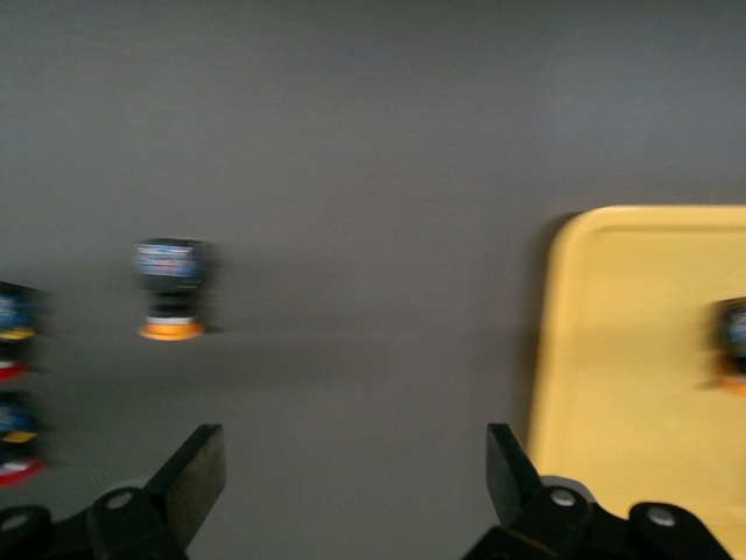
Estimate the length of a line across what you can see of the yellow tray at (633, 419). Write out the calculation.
Actual size ≈ 16.0 cm
Opposite edges: (536, 383), (716, 383)
Size in the image = 716 - 536 = 180 px
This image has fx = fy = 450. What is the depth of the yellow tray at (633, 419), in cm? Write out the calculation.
Distance = focal length · actual size / size in the image = 450 · 16.0 / 180 = 40.0 cm
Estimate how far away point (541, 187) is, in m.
0.352
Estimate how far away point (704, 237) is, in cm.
35.8
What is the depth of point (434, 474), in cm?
42.3
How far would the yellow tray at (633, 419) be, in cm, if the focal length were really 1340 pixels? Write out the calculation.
Distance = focal length · actual size / size in the image = 1340 · 16.0 / 180 = 119.1 cm
